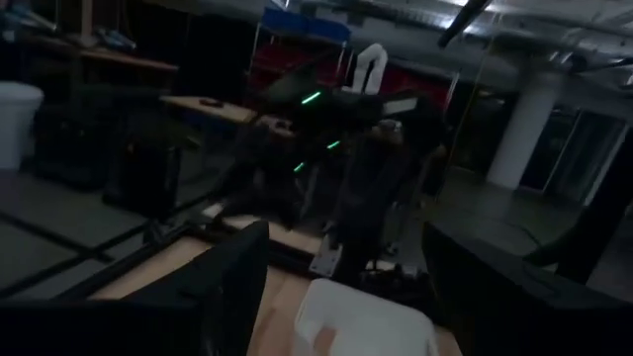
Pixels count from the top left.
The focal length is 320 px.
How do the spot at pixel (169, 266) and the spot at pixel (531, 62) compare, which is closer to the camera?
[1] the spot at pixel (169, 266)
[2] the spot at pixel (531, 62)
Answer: 1
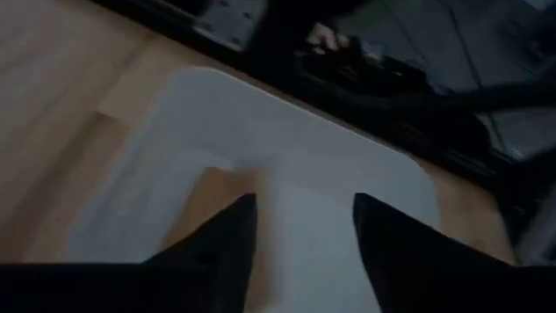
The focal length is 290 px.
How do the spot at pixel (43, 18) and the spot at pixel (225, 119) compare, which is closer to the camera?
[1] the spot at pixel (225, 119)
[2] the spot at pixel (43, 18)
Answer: 1
